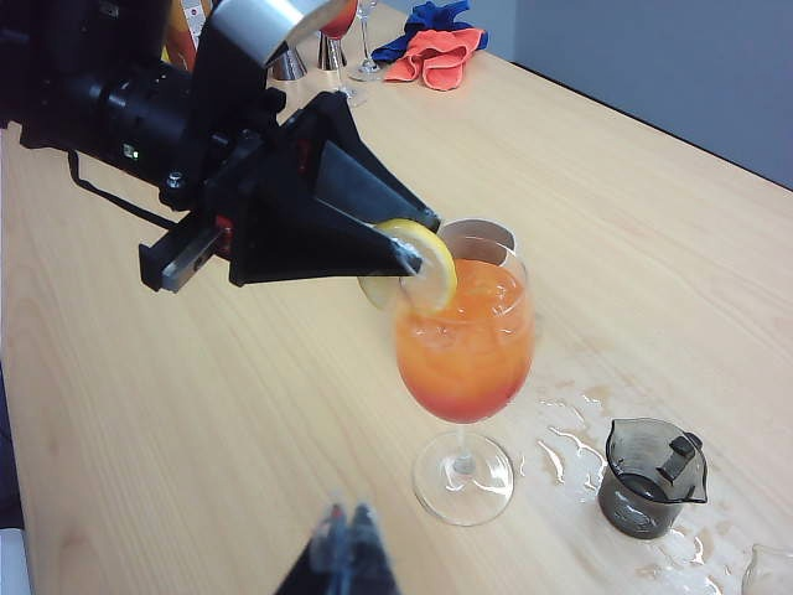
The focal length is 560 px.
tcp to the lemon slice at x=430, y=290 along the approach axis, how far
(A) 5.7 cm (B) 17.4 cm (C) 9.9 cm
(B)
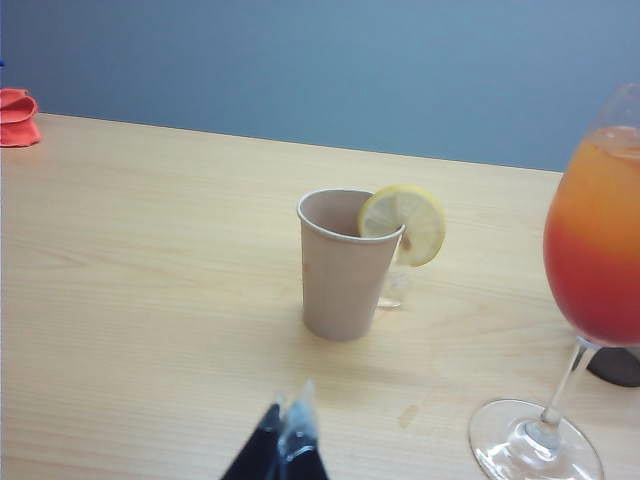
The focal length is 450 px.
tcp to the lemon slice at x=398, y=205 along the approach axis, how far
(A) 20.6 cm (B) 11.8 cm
(A)
